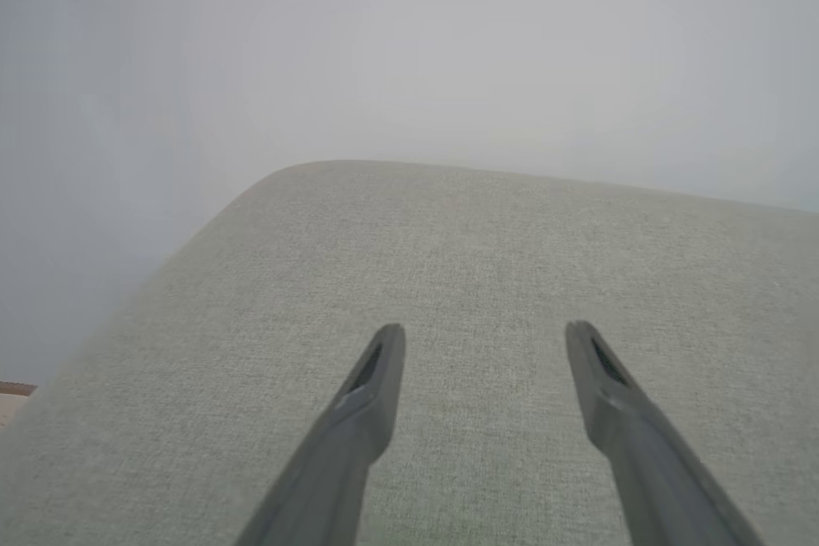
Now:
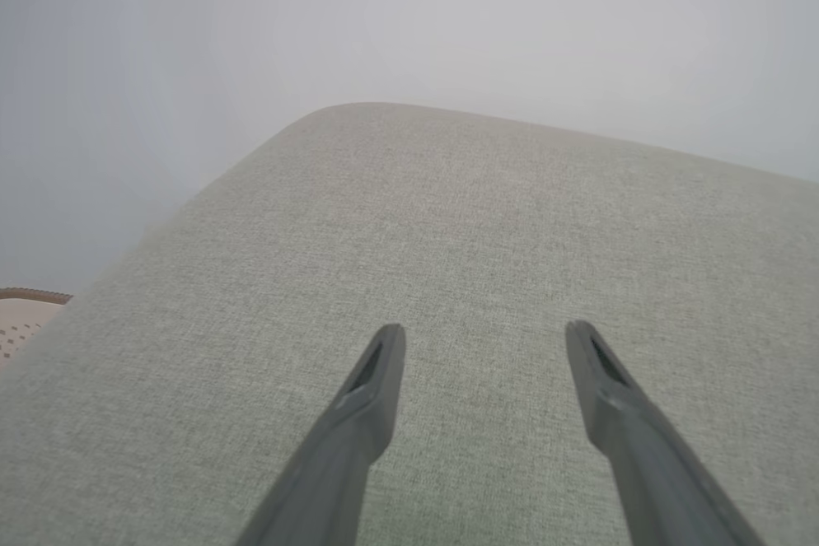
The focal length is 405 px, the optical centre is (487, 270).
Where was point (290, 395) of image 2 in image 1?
[233, 543]
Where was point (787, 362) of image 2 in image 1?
[768, 440]
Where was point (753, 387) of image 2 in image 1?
[734, 476]
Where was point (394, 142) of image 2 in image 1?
[351, 211]
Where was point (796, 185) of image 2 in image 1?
[764, 219]
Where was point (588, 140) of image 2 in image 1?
[552, 190]
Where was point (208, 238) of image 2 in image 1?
[151, 347]
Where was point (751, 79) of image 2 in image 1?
[711, 108]
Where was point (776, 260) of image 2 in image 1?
[749, 315]
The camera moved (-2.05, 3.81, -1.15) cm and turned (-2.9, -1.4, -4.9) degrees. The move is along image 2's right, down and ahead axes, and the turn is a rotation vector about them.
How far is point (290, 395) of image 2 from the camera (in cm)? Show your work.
Same point in image 1: (233, 543)
Lens distortion: too large to triangulate
Depth ≈ 17.5 cm
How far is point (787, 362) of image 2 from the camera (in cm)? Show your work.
Same point in image 1: (768, 440)
Lens distortion: too large to triangulate
Depth ≈ 20.8 cm
